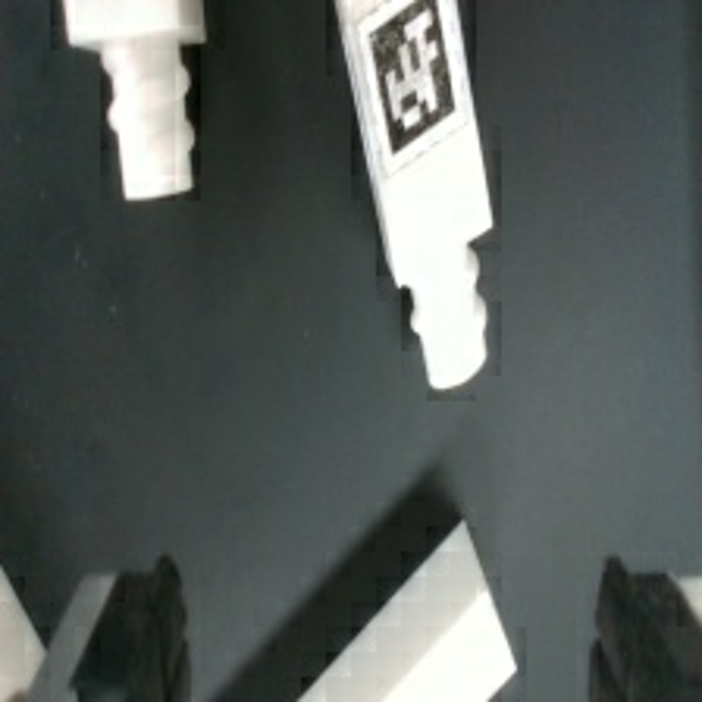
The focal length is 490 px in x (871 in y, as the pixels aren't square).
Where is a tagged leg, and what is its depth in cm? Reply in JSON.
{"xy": [424, 173], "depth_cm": 14.2}
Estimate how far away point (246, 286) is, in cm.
17.5
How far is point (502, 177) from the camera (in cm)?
17.5
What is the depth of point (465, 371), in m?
0.16
